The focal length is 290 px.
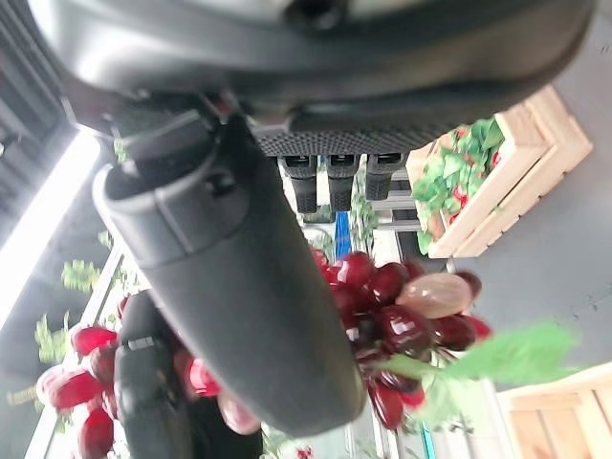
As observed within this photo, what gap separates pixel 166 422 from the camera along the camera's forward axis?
0.094 meters

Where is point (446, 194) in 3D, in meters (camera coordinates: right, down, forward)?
(0.349, -0.107, 0.711)

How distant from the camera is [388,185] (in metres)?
0.147

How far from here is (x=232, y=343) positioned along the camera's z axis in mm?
61

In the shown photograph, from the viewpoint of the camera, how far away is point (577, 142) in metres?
0.432

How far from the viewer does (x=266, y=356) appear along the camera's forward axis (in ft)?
0.209

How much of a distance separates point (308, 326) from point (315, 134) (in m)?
0.047

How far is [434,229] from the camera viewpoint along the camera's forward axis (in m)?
0.751

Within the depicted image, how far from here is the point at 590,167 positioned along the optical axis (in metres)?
0.452

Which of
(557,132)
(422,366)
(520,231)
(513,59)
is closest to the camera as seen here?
(513,59)

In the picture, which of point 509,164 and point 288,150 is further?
point 509,164

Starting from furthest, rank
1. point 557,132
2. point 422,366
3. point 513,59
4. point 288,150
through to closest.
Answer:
point 557,132
point 422,366
point 288,150
point 513,59

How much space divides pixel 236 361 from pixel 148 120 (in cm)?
5.0

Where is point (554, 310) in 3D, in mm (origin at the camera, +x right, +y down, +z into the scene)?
(472, 137, 542)

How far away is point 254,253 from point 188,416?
10.5cm

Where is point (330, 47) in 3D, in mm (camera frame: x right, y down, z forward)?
(4, -27, 42)

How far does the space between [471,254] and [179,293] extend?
2.676 feet

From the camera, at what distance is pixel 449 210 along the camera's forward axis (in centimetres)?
71.0

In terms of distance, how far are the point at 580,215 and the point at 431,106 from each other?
23.99 inches

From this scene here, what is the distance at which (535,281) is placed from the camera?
22.84 inches

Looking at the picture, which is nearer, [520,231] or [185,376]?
[185,376]

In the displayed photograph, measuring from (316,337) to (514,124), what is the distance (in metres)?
0.545

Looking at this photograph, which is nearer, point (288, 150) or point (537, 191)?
point (288, 150)
